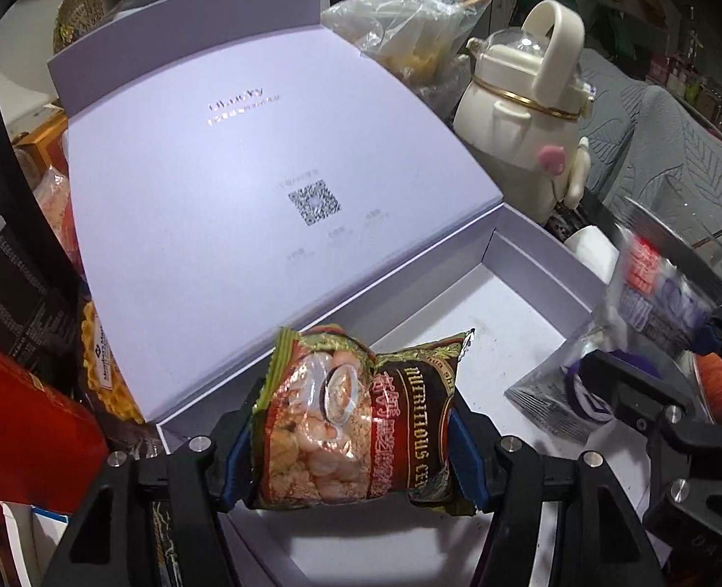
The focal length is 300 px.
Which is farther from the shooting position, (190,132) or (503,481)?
(190,132)

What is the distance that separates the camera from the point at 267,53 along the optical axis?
0.16 meters

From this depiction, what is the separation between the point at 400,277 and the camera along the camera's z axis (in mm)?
142

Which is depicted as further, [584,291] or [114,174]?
[584,291]

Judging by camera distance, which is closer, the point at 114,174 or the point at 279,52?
the point at 114,174

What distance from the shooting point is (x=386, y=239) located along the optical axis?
0.14 meters

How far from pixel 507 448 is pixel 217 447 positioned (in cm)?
8.2

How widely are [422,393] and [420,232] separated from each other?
0.08 metres

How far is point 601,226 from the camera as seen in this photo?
10.10 inches

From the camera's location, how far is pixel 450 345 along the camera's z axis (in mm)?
112

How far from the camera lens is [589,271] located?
13.8cm

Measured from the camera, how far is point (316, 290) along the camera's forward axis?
0.404ft

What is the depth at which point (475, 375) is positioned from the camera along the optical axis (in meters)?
0.16

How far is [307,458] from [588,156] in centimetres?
24.7

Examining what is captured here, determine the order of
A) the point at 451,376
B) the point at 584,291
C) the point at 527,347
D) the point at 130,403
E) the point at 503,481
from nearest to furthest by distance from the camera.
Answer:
the point at 503,481 < the point at 451,376 < the point at 130,403 < the point at 584,291 < the point at 527,347

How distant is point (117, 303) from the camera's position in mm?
98

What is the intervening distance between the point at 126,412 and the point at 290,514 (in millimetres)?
106

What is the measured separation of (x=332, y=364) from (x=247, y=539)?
0.09 meters

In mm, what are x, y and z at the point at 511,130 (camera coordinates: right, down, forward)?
(93, -101, 150)

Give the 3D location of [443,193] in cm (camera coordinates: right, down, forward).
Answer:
(4.6, -5.5, 15.5)

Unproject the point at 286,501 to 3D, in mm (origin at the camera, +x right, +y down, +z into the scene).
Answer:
(-23, 65, 76)

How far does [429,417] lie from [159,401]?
0.10 m

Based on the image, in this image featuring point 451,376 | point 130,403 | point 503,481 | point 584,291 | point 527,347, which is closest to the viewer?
point 503,481
